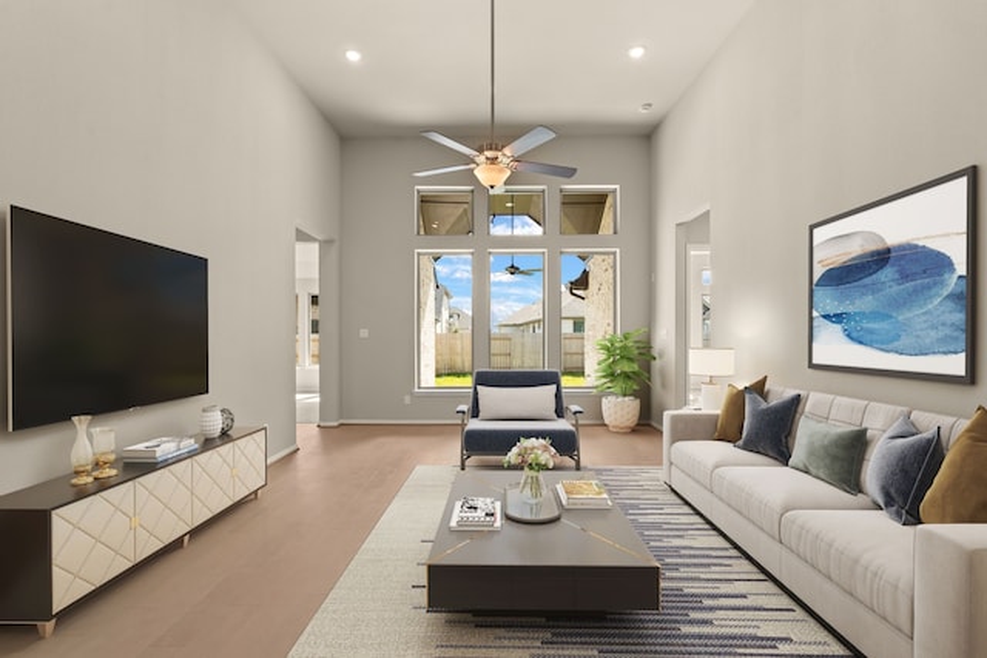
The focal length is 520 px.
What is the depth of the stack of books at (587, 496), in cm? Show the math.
Opposite edges: (557, 494), (609, 494)
Physical span ≈ 28.0 cm
Apparent span = 609 − 557 = 52 px
Depth = focal length × physical span / apparent span = 520 × 28.0 / 52 = 280.0 cm
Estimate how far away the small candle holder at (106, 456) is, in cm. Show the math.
Opposite edges: (102, 427), (106, 478)
Physical span ≈ 26.2 cm
Apparent span = √((106 − 102)² + (478 − 427)²) = 51 px
Depth = focal length × physical span / apparent span = 520 × 26.2 / 51 = 267.1 cm
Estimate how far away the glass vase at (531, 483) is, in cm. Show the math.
Opposite edges: (532, 469), (532, 502)
Physical span ≈ 17.6 cm
Apparent span = 502 − 469 = 33 px
Depth = focal length × physical span / apparent span = 520 × 17.6 / 33 = 277.3 cm
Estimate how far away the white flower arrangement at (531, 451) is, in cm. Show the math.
Opposite edges: (508, 451), (558, 456)
Physical span ≈ 26.4 cm
Apparent span = √((558 − 508)² + (456 − 451)²) = 50 px
Depth = focal length × physical span / apparent span = 520 × 26.4 / 50 = 274.6 cm
